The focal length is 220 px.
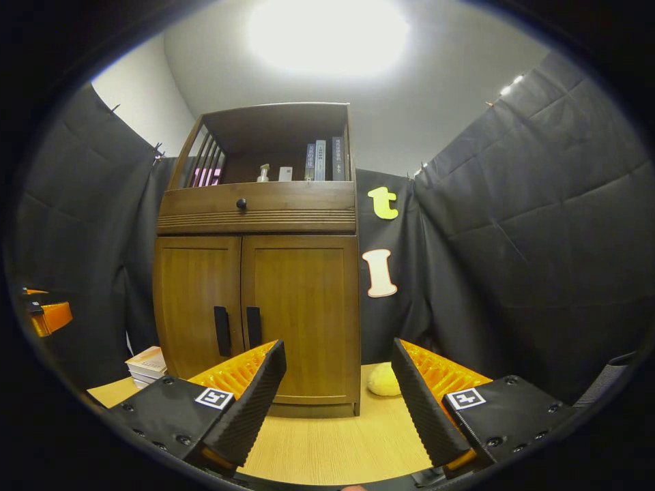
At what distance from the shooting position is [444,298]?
1018mm

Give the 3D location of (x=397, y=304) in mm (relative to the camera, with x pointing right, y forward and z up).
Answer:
(438, 1287, -422)

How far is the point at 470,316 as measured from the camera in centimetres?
83.4

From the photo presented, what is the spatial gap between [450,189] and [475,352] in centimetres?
96.9

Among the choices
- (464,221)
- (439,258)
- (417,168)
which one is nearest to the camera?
(464,221)

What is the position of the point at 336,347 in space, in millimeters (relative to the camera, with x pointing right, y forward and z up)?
(17, 451, -264)

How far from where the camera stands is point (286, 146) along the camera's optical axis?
0.865 m

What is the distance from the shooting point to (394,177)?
1.573 meters

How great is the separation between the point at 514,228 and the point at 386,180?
109.8 cm

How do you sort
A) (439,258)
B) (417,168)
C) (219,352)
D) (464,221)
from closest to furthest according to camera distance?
(219,352) < (464,221) < (439,258) < (417,168)

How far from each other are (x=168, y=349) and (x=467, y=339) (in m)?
1.186

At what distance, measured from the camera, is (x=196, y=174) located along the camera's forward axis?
665 mm

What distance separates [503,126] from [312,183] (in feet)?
2.866

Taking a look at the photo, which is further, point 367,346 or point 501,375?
point 367,346

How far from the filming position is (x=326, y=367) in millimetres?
443

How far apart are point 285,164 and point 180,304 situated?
2.389ft

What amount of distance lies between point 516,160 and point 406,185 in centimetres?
103.3

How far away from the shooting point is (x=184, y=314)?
17.05 inches

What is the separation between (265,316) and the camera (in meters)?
0.453

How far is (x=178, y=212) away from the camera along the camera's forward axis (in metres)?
0.480

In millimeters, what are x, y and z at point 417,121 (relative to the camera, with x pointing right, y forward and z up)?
(755, 1505, 1229)

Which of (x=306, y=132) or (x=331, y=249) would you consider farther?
(x=306, y=132)
